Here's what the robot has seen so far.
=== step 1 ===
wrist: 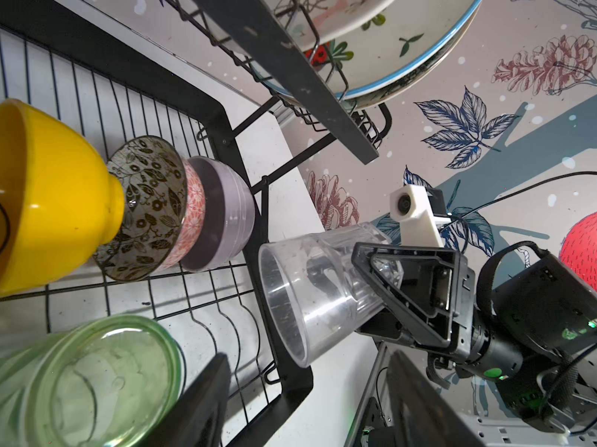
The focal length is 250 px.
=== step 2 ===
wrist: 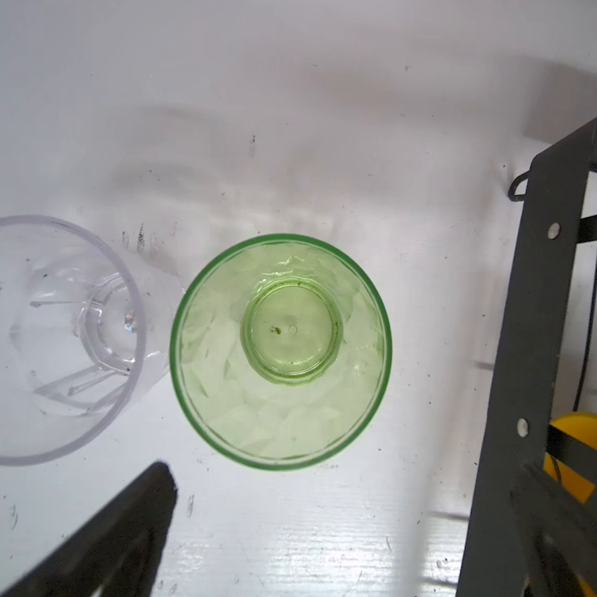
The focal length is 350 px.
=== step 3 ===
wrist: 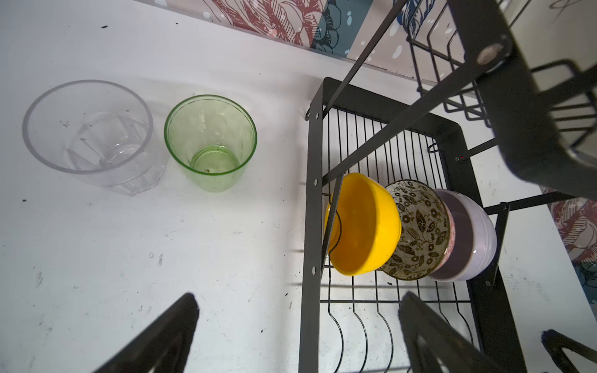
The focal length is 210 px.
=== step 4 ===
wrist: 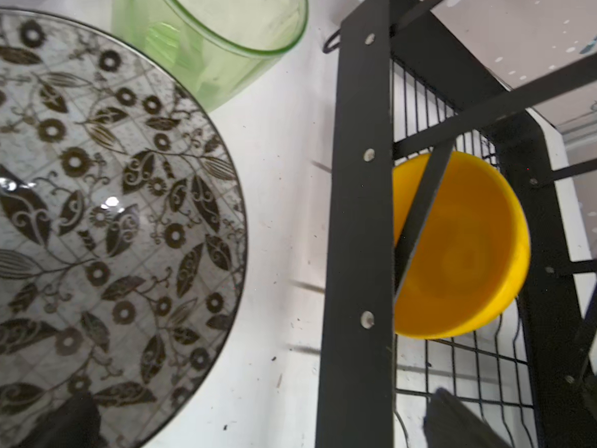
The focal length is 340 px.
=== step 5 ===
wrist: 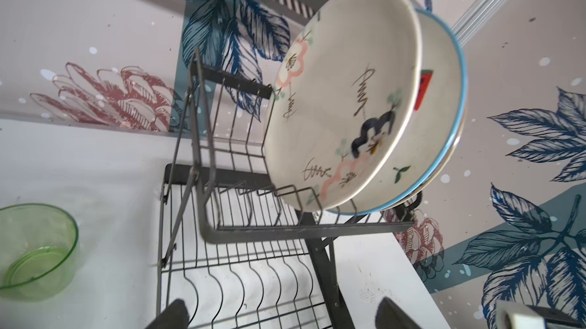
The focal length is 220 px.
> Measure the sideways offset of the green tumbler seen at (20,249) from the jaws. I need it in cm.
31.1 left
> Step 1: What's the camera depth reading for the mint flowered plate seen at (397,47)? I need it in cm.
18.2
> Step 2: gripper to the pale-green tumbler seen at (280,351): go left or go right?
left
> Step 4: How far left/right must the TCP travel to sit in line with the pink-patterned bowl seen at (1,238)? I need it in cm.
9.0 left
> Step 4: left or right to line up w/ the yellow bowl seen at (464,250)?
right
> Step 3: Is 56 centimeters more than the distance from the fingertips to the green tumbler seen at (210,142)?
yes
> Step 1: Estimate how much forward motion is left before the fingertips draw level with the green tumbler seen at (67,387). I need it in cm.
0.6
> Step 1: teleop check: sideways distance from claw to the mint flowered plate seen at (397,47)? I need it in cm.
6.8 right
